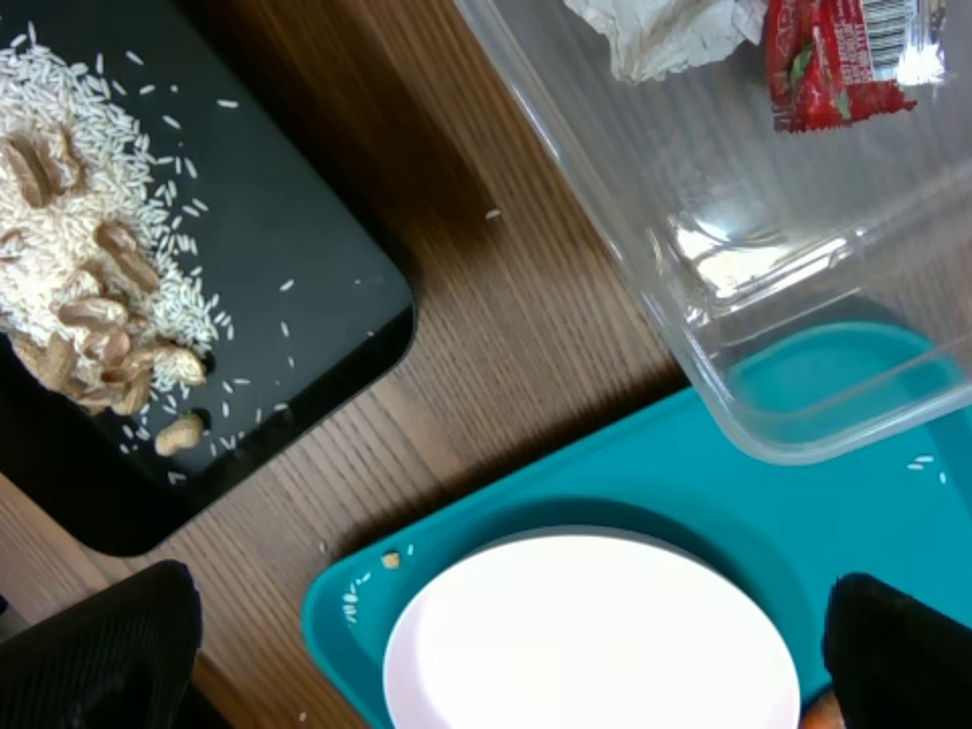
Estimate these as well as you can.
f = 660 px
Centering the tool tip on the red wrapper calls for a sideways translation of 0.09 meters right.
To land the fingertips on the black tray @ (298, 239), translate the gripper 0.08 meters left, 0.00 meters up and 0.18 meters forward.
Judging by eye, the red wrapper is 0.18 meters from the camera.
